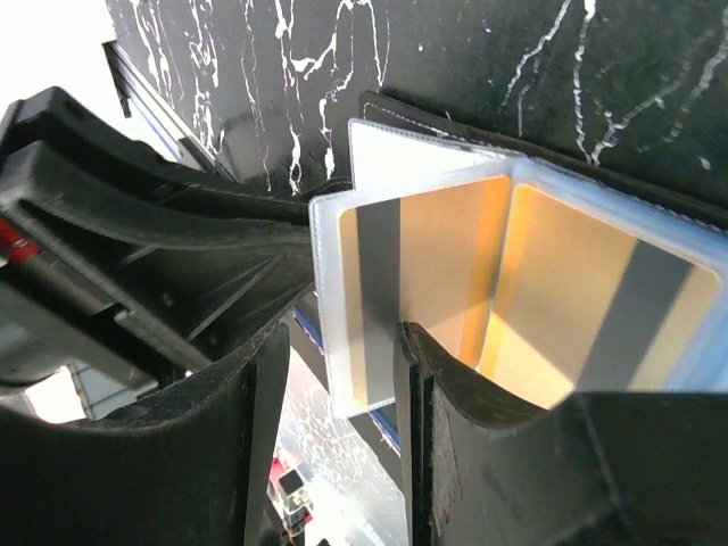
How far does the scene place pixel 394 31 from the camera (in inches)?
6.07

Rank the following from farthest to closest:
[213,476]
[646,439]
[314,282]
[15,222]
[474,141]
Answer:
1. [314,282]
2. [474,141]
3. [15,222]
4. [213,476]
5. [646,439]

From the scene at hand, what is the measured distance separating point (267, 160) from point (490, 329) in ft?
0.622

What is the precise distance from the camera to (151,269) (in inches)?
6.10

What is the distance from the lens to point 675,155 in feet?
0.330

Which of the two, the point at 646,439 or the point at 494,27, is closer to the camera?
the point at 646,439

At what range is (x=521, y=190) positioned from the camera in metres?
0.126

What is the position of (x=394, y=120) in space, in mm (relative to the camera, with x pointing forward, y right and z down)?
(173, 11, -61)

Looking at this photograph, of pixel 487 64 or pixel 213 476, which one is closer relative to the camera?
pixel 213 476

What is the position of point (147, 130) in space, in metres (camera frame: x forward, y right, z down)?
(0.536, -0.263, -0.177)

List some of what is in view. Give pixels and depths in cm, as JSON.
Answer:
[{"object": "raised sleeve leaf", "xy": [341, 340], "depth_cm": 14.7}, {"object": "gold card", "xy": [439, 262], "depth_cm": 13.9}]

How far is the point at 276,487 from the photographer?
2.313 feet

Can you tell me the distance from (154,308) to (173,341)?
0.015 metres

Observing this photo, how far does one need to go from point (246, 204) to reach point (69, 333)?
0.075 metres

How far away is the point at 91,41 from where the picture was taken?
0.516m

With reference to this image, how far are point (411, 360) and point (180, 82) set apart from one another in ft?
1.163

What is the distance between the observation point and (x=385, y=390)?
0.167 metres

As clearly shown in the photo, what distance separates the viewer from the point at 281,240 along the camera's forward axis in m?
0.167
